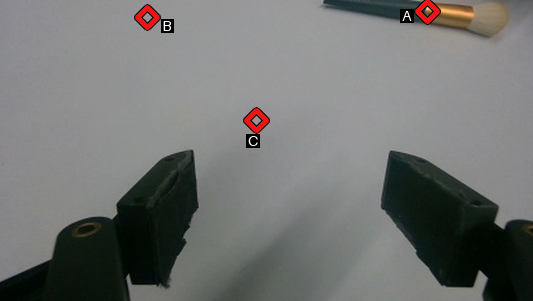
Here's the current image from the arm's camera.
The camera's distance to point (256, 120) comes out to 8.0 inches.
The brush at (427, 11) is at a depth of 10.5 inches.
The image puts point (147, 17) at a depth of 10.1 inches.
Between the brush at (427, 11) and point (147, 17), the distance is 10.8 inches.
